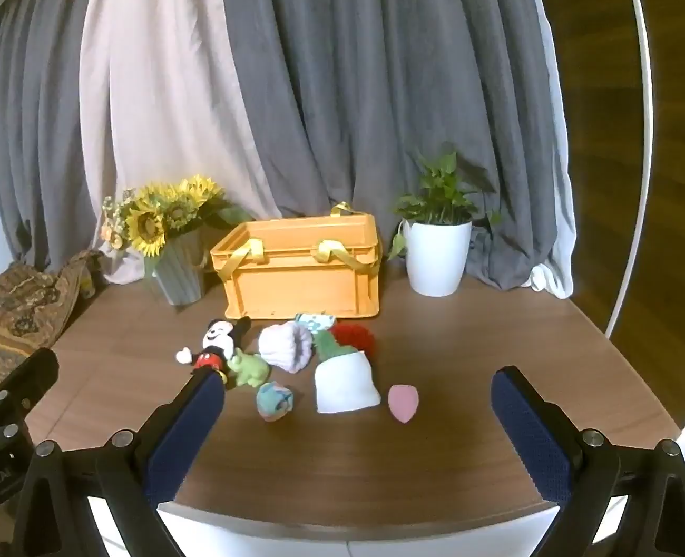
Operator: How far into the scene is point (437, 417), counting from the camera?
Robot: Point (437, 417) sits about 36.5 cm away.
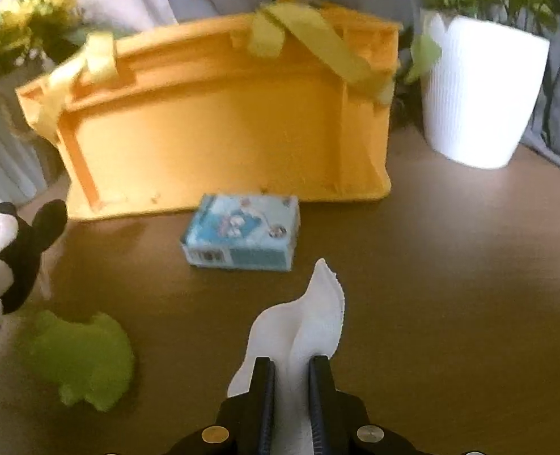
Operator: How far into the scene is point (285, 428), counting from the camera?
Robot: Point (285, 428) sits about 9.7 cm away.
